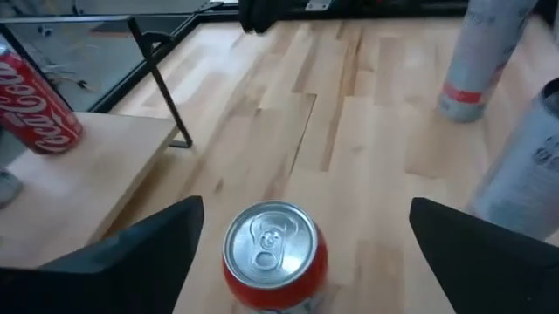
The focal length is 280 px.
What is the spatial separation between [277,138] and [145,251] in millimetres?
330

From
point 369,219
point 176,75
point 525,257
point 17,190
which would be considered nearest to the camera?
point 525,257

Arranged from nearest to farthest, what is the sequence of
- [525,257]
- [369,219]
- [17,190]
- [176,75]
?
[525,257]
[369,219]
[17,190]
[176,75]

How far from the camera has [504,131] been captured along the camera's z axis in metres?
0.35

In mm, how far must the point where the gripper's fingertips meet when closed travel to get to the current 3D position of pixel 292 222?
60

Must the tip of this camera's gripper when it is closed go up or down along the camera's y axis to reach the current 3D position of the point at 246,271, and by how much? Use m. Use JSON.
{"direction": "down", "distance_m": 0.041}

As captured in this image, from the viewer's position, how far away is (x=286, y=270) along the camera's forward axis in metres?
0.15

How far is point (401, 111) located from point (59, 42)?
374.6 cm

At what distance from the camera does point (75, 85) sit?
7.518ft

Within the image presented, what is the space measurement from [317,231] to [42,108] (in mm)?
353

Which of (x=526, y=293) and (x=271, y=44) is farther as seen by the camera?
(x=271, y=44)

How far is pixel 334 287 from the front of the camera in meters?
0.25

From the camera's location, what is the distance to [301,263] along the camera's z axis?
0.491ft

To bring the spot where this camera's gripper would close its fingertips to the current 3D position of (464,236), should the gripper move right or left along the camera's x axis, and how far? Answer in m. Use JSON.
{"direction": "right", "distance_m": 0.041}

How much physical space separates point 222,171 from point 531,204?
304 millimetres

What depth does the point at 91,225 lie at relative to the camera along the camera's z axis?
0.28m

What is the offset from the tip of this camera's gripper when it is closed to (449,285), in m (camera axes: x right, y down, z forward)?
(0.041, 0.020, -0.024)

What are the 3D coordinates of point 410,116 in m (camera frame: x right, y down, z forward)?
(0.177, -0.059, 0.388)

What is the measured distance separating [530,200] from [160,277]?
234mm

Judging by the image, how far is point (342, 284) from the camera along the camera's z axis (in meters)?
0.25

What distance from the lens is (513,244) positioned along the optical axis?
2.66 inches

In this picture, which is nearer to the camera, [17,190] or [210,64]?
[17,190]

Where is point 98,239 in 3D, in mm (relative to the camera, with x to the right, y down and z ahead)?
(-182, 79, 279)

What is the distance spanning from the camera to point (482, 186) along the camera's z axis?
9.15 inches

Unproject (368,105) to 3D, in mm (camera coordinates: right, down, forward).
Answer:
(126, -79, 414)

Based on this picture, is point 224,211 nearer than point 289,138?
Yes

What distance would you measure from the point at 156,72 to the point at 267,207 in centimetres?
23.6
